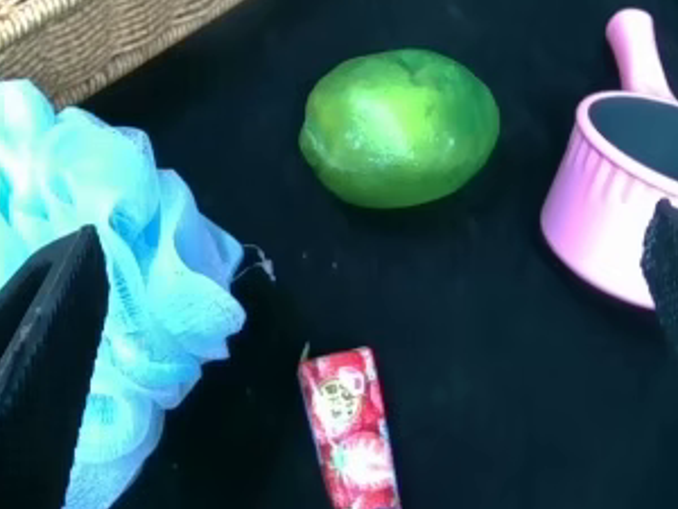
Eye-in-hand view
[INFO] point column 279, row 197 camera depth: 32.1 centimetres
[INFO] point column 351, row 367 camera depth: 28.5 centimetres
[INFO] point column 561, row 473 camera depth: 29.5 centimetres
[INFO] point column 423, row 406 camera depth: 29.7 centimetres
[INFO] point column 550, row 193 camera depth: 30.8 centimetres
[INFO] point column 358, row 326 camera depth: 30.6 centimetres
